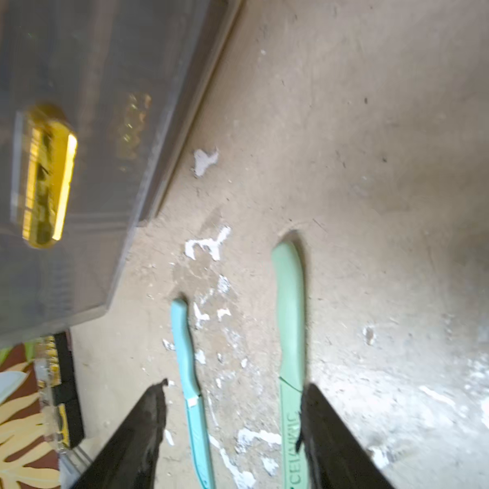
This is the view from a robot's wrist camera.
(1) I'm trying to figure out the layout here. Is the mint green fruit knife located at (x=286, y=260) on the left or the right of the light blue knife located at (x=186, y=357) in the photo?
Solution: Right.
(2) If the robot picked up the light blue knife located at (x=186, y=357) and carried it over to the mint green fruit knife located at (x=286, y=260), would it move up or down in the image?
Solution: Up.
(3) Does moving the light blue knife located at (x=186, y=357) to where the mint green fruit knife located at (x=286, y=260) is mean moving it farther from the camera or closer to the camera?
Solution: Closer.
